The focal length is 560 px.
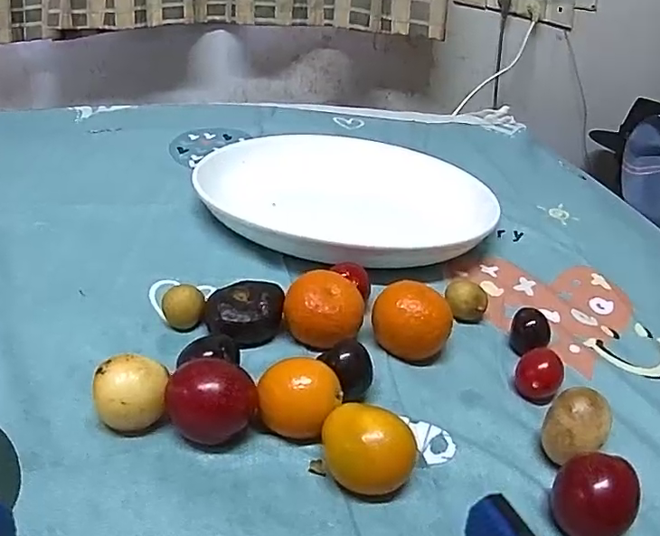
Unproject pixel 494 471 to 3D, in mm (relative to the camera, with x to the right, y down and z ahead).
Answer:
(79, 91, 238)

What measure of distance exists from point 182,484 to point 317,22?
43.95 inches

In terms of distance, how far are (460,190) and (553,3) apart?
1.08m

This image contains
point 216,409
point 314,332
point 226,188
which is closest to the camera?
point 216,409

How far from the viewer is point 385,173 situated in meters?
0.55

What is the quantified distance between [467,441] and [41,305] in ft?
0.85

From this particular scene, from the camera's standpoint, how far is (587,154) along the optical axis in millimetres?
1449

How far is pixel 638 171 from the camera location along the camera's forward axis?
3.671 feet

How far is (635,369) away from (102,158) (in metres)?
0.52

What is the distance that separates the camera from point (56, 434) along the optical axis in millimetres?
223

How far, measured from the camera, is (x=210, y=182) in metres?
0.46

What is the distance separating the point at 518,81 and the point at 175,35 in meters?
0.84

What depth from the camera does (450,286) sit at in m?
0.35

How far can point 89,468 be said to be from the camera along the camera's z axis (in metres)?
0.21

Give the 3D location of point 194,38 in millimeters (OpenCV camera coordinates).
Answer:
(-283, -525, 1152)

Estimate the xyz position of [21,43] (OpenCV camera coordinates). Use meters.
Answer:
(-0.674, -0.541, 1.056)

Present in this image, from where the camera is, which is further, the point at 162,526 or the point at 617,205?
the point at 617,205

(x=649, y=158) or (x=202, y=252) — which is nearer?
(x=202, y=252)

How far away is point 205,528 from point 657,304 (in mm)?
384

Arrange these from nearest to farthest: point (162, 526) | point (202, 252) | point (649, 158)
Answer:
point (162, 526) → point (202, 252) → point (649, 158)

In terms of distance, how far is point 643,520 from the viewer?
216mm

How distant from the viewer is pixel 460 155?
2.168 feet
